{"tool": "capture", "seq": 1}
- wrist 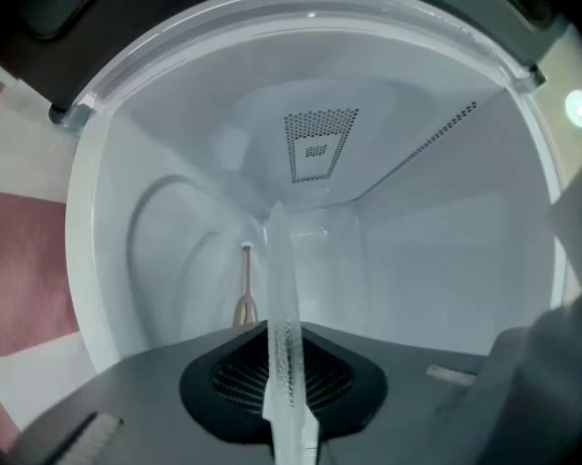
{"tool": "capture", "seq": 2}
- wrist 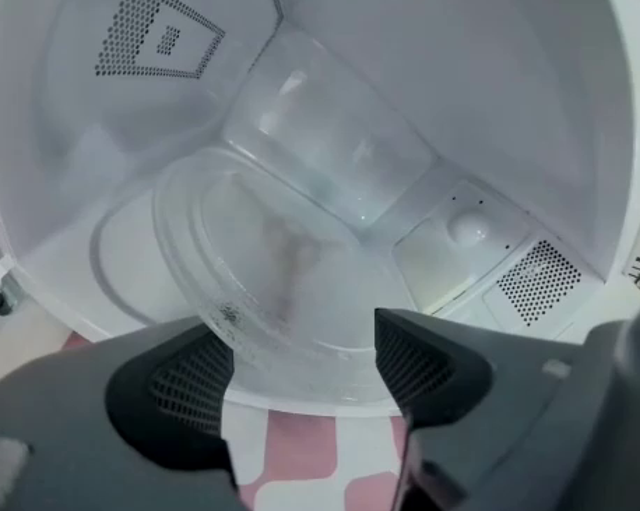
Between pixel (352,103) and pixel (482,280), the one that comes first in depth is pixel (482,280).
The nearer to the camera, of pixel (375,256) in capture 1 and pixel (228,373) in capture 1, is pixel (228,373) in capture 1.
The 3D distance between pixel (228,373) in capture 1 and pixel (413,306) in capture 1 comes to 189 mm.
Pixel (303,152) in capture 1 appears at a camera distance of 151 mm.
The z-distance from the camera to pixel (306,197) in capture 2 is 287 mm.
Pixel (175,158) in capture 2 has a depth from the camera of 155 mm.
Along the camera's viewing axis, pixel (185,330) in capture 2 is 67 mm out.
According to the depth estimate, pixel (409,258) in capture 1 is 157 mm from the camera.
